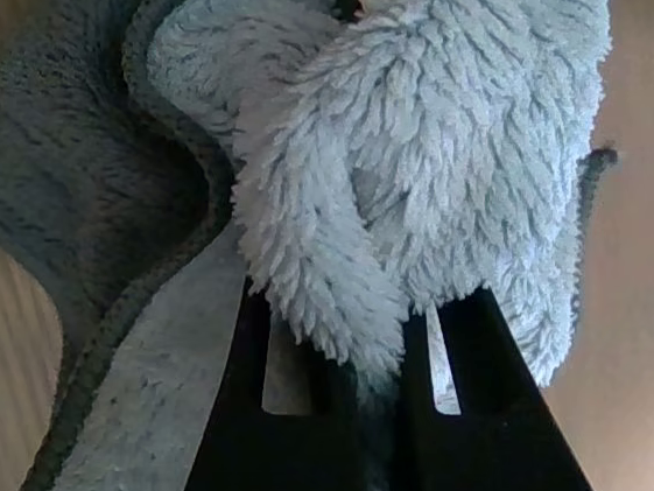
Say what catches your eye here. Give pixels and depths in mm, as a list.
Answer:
- cloth (451,104): 98 mm

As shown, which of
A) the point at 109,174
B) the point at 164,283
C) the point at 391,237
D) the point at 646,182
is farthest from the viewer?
the point at 646,182

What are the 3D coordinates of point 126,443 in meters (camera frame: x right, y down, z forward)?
(-0.031, 0.030, 0.117)

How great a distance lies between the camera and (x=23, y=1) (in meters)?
0.175

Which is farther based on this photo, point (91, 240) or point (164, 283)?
point (91, 240)

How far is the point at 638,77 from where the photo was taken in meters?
0.323

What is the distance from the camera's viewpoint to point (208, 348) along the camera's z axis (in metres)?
0.117

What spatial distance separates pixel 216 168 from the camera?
4.89 inches

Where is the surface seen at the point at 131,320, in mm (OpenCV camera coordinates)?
(-31, 12, 120)

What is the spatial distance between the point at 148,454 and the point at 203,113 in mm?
56

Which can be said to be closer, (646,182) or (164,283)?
(164,283)

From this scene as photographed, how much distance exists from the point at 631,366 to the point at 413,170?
1.199ft

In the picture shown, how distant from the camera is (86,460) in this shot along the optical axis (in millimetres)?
117

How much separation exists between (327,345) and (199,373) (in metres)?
0.031

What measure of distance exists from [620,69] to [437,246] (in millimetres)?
248

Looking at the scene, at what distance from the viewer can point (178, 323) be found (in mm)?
117

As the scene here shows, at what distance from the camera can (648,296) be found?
0.405 m

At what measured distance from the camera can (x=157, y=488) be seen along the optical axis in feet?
0.384
